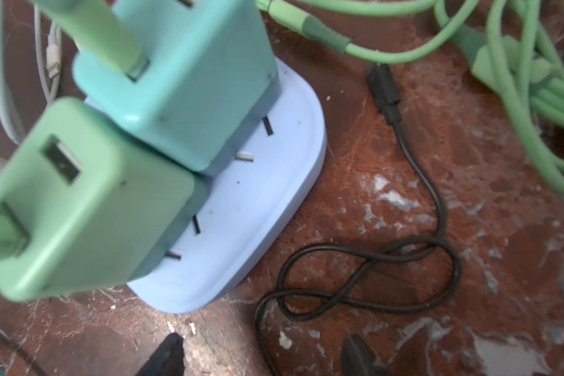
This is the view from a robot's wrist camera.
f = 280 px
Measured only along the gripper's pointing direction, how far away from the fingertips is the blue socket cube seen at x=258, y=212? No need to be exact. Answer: Around 2 centimetres forward.
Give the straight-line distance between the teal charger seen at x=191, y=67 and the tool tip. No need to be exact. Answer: Around 8 centimetres to the teal charger seen at x=191, y=67.
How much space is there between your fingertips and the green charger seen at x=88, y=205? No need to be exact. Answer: roughly 7 centimetres
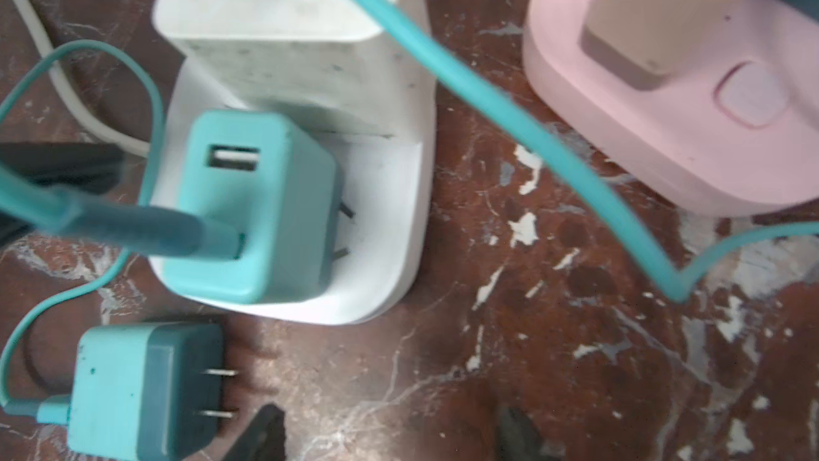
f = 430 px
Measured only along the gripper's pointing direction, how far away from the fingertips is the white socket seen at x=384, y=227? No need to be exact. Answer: Around 5 centimetres forward.
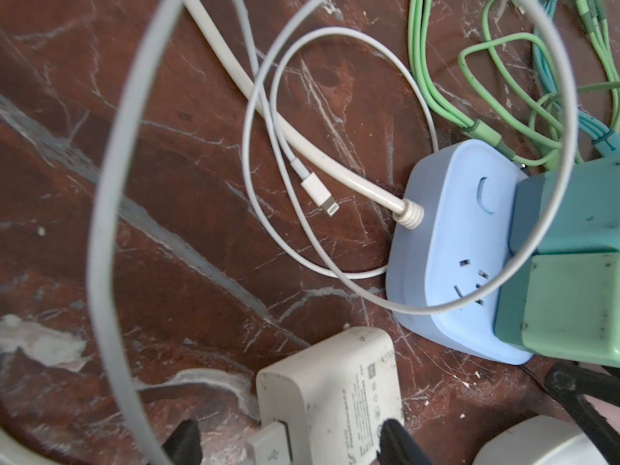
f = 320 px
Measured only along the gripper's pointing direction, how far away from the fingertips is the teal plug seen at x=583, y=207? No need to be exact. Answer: Around 7 centimetres forward.
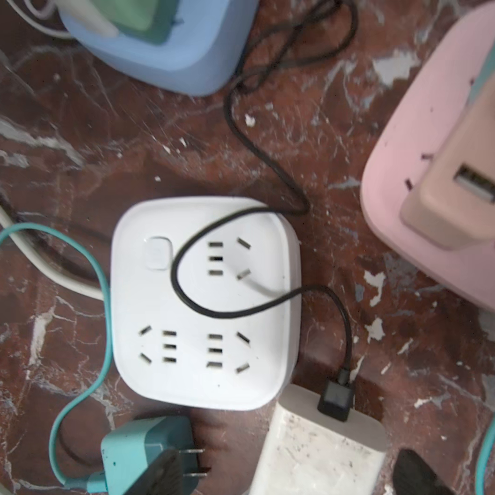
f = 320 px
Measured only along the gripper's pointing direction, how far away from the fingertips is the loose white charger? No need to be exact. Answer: Around 3 centimetres forward.
